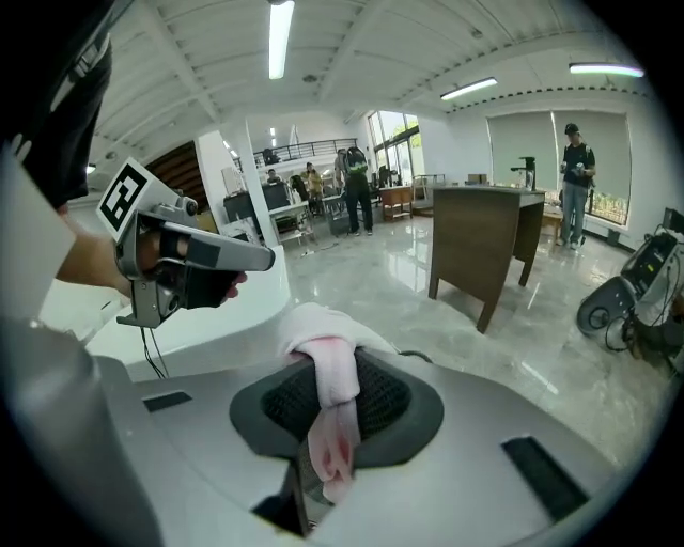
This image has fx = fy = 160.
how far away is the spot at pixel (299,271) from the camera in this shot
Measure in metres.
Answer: 1.953 metres.
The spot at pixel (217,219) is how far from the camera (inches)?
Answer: 101.1 inches.
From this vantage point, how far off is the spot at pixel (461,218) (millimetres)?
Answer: 680 millimetres.
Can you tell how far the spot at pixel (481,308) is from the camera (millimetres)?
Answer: 865 millimetres.
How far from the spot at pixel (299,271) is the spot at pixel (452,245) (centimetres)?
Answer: 163.6 centimetres.
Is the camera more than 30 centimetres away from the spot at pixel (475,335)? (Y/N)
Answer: Y.
